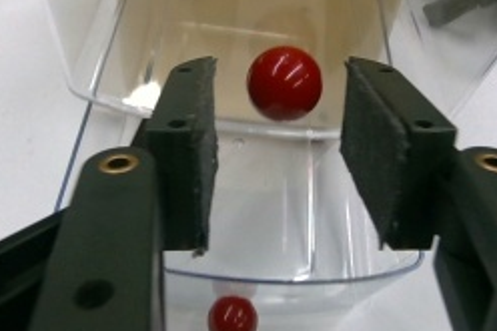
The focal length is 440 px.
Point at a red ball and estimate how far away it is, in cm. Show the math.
Pixel: (231, 311)
Endpoints: (209, 321), (255, 321)
Size in the image = 255 - 209 = 46 px
Actual size ≈ 1.6 cm
Depth = focal length × actual size / size in the image = 440 × 1.6 / 46 = 15.3 cm
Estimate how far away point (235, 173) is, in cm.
23.9
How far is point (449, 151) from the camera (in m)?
0.08
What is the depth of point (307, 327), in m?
0.18
